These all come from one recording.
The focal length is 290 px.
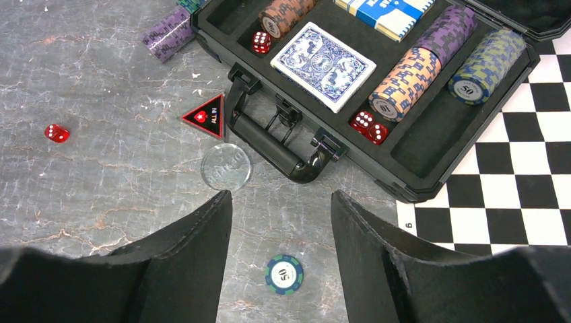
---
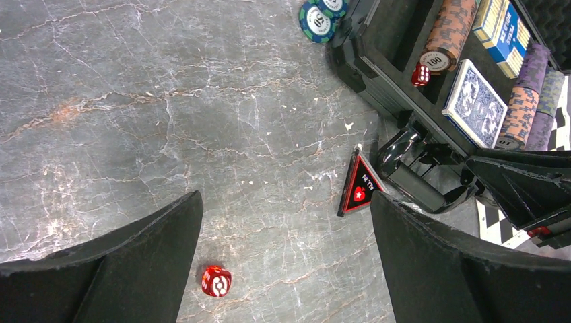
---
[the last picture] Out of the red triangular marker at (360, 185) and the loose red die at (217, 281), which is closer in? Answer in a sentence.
Of the red triangular marker at (360, 185) and the loose red die at (217, 281), the one in front from the camera's view is the loose red die.
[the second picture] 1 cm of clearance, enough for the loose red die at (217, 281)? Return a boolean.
False
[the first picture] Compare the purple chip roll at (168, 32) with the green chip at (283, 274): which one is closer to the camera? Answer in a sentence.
Of the purple chip roll at (168, 32) and the green chip at (283, 274), the one in front from the camera's view is the green chip.
